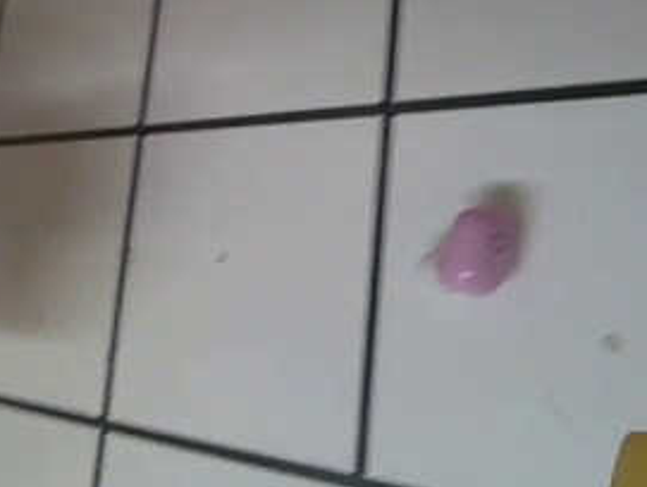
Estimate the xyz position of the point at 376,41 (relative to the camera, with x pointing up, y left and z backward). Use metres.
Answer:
(0.058, -0.015, -0.271)

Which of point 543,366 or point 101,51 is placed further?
point 101,51

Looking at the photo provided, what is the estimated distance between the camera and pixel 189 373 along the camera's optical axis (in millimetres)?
294

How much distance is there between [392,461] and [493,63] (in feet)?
0.345

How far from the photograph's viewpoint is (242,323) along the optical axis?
0.936ft

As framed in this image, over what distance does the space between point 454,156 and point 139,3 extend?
14.5 cm

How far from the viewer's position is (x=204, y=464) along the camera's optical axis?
0.937ft

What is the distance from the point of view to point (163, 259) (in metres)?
0.308

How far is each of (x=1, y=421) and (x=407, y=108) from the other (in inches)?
7.63

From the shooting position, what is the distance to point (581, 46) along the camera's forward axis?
236 millimetres

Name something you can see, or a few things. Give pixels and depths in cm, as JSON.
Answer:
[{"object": "tiny purple-pink plastic earbud", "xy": [478, 249], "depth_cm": 23.1}]

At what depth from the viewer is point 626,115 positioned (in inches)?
8.95

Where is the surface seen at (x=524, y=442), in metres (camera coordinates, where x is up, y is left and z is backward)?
(-0.045, -0.045, -0.232)

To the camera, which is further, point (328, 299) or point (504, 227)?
point (328, 299)

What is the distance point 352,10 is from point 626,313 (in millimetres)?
116

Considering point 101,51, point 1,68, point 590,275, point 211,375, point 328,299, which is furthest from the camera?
point 1,68

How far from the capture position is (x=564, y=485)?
225mm

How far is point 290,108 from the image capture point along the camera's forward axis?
286 mm
